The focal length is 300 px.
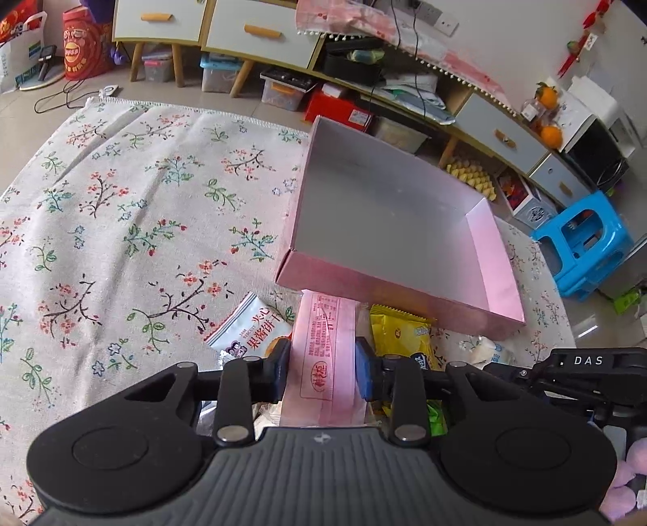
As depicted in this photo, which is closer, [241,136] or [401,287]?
[401,287]

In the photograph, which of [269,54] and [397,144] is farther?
[397,144]

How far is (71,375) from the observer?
0.369ft

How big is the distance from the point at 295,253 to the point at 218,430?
11.0 centimetres

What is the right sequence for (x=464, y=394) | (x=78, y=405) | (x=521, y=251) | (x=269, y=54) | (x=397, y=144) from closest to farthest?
(x=464, y=394) < (x=78, y=405) < (x=521, y=251) < (x=269, y=54) < (x=397, y=144)

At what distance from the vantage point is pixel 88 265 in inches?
5.69

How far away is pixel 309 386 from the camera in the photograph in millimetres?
123

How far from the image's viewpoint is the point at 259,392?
3.69 inches

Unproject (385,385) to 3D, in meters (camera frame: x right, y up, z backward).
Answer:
(0.022, -0.037, -0.095)

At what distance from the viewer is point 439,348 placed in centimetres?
20.7

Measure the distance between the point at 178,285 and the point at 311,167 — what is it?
15.6cm

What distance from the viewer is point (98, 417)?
0.174 feet

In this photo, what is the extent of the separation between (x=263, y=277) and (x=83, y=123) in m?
0.24

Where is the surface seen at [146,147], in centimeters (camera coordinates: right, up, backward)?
(-14.6, 10.8, -20.7)

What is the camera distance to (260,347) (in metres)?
0.15

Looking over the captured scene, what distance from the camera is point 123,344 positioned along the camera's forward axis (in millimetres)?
134

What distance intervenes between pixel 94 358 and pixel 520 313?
0.30 m

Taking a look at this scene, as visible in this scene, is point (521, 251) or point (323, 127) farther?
point (521, 251)

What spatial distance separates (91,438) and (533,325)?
0.36 meters

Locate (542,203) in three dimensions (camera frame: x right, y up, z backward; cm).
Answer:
(84.6, 27.8, -89.8)

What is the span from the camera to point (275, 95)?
753 millimetres

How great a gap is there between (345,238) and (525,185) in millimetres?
1081

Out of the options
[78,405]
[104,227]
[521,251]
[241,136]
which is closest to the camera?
[78,405]
